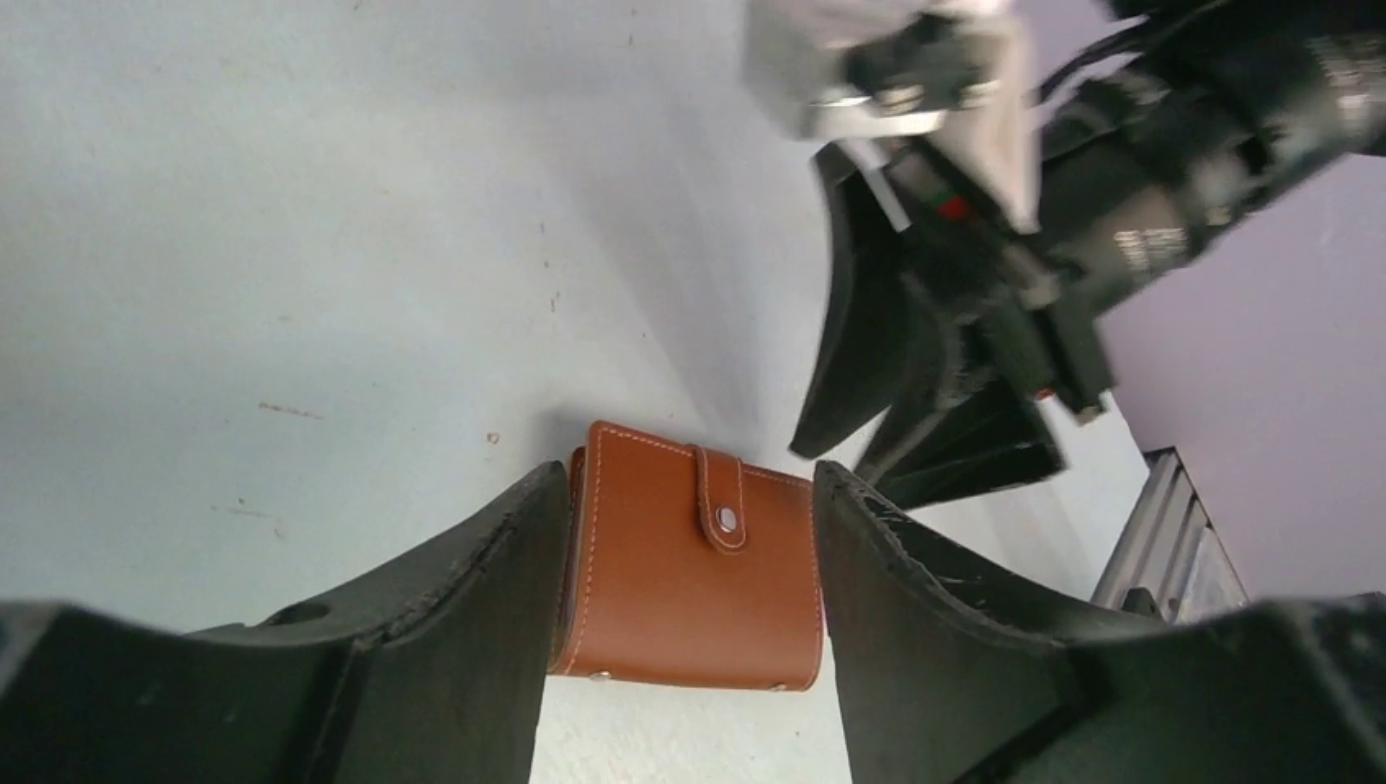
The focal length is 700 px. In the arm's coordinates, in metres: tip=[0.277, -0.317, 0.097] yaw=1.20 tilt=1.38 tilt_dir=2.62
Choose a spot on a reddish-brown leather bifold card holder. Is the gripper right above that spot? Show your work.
Reddish-brown leather bifold card holder: at (690, 611)
Spot straight below the gripper: (504, 554)
Gap right in the image ≈ 0.057 m
Gap up in the image ≈ -0.013 m
Image right, in the arm's axes = (cos(yaw), sin(yaw)) = (cos(1.20), sin(1.20)) = (0.362, 0.932)
Image up, in the arm's axes = (-sin(yaw), cos(yaw)) = (-0.932, 0.362)
Move = gap right × image right + gap up × image up = 0.057 × (0.362, 0.932) + (-0.013) × (-0.932, 0.362) = (0.033, 0.048) m
Target = tip + move = (0.277, -0.317) + (0.033, 0.048) = (0.310, -0.269) m
Distance to move = √(0.033² + 0.048²) = 0.058 m
Lined up (within 0.02 m)? 0.058 ≥ 0.02, so no
